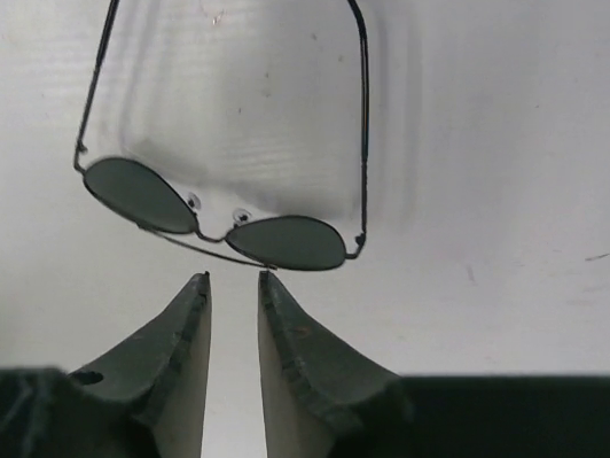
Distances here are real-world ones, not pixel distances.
If I drew a straight line from point column 509, row 276 to point column 48, row 209, how long would it be? Use a full sentence.
=> The Euclidean distance from point column 509, row 276 to point column 48, row 209 measures 10.6 inches.
which one is more distant point column 208, row 122 or point column 460, row 263
Use a full sentence.
=> Comparing point column 460, row 263 and point column 208, row 122, the more distant object is point column 460, row 263.
How far off is point column 352, row 284 from whoever took this picture? Use a full sentence.
=> Point column 352, row 284 is at a depth of 11.8 inches.
Depth reading at point column 228, row 208? Use a full sentence.
=> The depth at point column 228, row 208 is 10.8 inches.
What's the range from the camera to point column 48, row 209? Use a full sentence.
=> The camera is separated from point column 48, row 209 by 10.6 inches.
Guess how far point column 470, row 144 is from the lens. Use a full sentence.
=> Point column 470, row 144 sits 10.5 inches from the camera.
